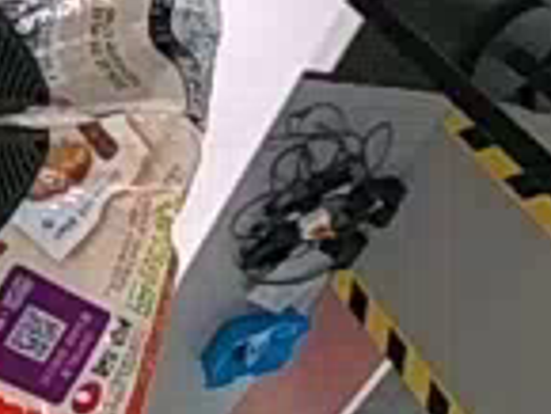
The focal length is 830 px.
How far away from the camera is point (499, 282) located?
2145 mm

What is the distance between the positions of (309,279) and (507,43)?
0.849 m

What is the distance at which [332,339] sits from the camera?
3.006 metres

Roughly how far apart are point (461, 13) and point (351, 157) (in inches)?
17.82

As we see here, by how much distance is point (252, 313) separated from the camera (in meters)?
2.416

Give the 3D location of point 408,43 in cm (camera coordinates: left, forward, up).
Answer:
(-23.6, 143.5, 29.0)

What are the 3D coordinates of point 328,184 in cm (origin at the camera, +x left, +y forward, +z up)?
(-13.7, 210.8, 6.1)

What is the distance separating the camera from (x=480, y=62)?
6.834ft

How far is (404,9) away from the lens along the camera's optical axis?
1.798 m

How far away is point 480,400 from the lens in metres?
2.205

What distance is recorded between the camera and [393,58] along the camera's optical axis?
1917 millimetres

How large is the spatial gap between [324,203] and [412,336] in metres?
0.492

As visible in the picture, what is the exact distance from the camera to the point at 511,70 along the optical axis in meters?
2.161

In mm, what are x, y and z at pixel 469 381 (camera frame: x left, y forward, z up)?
(-513, 2226, -457)

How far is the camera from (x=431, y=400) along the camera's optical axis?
231.6cm
